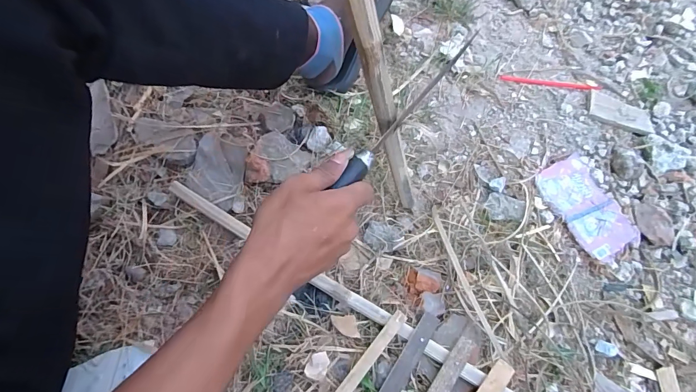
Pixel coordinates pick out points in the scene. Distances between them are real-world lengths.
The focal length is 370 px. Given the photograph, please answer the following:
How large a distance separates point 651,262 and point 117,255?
0.76 metres

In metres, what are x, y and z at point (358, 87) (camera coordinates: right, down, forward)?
(0.018, -0.179, 0.613)

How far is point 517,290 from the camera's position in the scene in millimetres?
500

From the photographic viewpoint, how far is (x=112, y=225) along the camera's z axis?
49.0 cm

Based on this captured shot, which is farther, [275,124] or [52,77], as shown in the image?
[275,124]

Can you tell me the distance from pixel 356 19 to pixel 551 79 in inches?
22.07

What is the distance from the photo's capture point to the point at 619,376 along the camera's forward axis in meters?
0.47

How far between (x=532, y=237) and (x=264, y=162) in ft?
1.32

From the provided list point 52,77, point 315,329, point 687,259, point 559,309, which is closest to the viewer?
point 52,77

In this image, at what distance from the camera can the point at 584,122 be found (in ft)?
2.12

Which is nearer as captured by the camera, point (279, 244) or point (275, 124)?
point (279, 244)

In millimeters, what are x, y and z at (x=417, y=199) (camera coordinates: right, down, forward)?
(102, 5, 546)

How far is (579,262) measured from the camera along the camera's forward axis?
0.54 meters

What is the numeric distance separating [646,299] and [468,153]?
12.61 inches

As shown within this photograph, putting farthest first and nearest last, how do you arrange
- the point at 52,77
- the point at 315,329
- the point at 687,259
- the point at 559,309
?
the point at 687,259
the point at 559,309
the point at 315,329
the point at 52,77

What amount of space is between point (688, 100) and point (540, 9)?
1.025ft

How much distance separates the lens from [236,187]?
1.739ft

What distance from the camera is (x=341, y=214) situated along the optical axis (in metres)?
0.30

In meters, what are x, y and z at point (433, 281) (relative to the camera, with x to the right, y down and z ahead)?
(0.112, 0.112, 0.486)

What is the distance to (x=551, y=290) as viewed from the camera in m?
0.52

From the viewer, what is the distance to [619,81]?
2.253 feet

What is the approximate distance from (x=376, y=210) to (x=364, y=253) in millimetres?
65

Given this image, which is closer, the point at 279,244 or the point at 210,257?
the point at 279,244
